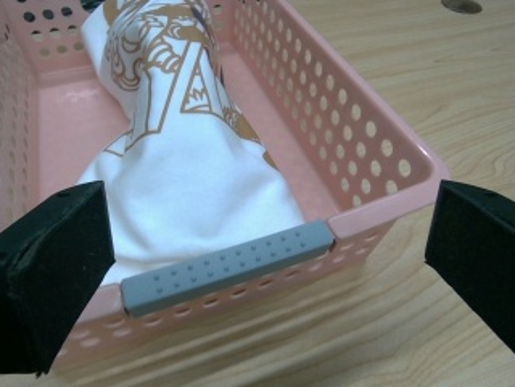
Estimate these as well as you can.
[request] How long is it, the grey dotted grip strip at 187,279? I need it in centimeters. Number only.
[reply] 7.8
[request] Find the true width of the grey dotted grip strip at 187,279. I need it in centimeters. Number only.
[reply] 1.3
